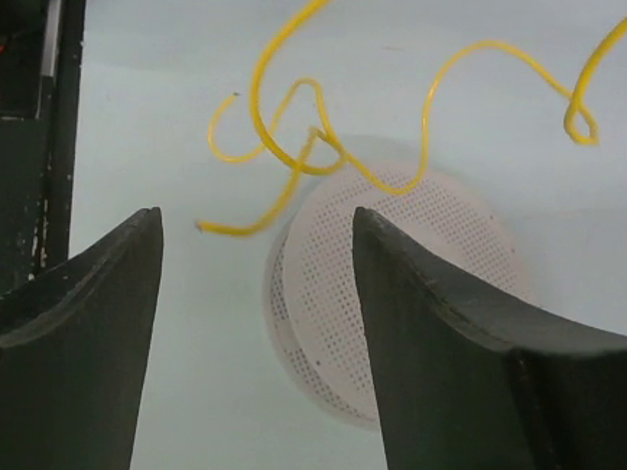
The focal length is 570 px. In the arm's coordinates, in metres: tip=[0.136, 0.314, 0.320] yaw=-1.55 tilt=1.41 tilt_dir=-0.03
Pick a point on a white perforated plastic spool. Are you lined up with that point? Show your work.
White perforated plastic spool: pixel (442, 214)
Going straight down, the gripper lands at: (156, 380)
Error right in the picture ≈ 0.209 m
Error up in the picture ≈ 0.119 m
Picture right, in the arm's axes = (cos(yaw), sin(yaw)) = (cos(-1.55), sin(-1.55)) = (0.021, -1.000)
Picture up, in the arm's axes = (-sin(yaw), cos(yaw)) = (1.000, 0.021)
Move = error right × picture right + error up × picture up = 0.209 × (0.021, -1.000) + 0.119 × (1.000, 0.021) = (0.123, -0.207) m
New position = tip + move = (0.136, 0.314) + (0.123, -0.207) = (0.259, 0.107) m
Distance to move = √(0.123² + (-0.207)²) = 0.241 m
Lined up (within 0.02 m)? 0.241 ≥ 0.02, so no
